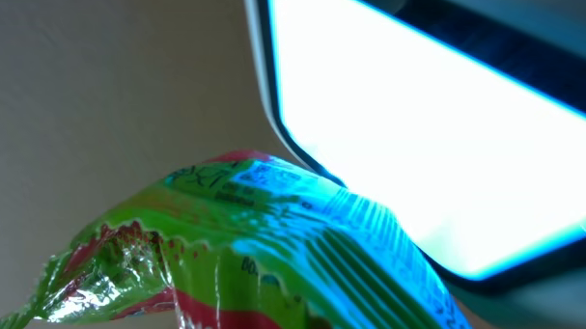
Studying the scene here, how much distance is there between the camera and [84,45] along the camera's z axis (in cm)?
13.7

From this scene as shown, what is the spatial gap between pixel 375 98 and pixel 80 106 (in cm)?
15.7

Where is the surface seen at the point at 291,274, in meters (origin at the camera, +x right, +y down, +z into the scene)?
(0.000, 0.019, 0.053)

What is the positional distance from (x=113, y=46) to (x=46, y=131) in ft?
0.210

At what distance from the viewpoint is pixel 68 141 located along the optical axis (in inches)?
6.80

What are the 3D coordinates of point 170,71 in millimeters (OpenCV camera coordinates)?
(-66, -50, 167)

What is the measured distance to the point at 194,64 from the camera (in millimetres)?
170

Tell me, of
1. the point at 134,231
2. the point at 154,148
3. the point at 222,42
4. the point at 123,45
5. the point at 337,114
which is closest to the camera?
the point at 134,231

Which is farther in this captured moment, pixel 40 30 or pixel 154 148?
pixel 154 148

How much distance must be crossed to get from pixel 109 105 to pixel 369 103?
0.493 feet

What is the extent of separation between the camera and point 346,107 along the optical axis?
0.271 ft

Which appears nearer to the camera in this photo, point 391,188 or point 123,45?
point 391,188

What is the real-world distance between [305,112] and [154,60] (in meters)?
0.101

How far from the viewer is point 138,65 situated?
156 millimetres

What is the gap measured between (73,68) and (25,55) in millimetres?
18

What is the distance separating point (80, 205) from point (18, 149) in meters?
0.070

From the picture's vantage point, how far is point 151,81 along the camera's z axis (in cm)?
16.6

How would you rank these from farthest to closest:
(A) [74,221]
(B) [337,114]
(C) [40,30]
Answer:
(A) [74,221]
(C) [40,30]
(B) [337,114]

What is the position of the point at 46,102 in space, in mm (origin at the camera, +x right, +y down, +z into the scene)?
(-122, -31, 150)

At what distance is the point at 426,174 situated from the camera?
75mm

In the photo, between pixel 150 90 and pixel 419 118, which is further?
pixel 150 90

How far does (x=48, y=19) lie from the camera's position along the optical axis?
0.405ft

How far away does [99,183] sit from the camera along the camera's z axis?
212 mm
